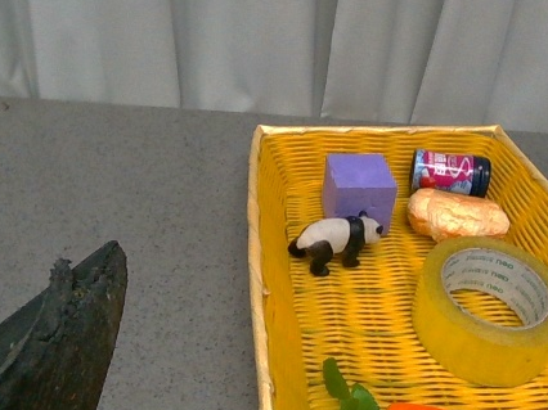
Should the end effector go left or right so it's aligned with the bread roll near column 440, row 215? right
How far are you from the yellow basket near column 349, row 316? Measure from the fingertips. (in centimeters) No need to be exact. approx. 35 cm
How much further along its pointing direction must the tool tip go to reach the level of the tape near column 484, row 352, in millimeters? approx. 167 mm
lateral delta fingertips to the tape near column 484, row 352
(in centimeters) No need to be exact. 13 cm to the right
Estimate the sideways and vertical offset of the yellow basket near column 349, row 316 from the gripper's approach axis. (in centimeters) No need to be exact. 4 cm to the right and 26 cm down
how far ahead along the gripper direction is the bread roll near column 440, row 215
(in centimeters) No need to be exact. approx. 31 cm
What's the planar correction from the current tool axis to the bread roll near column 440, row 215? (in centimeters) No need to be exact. 13 cm to the right and 21 cm down
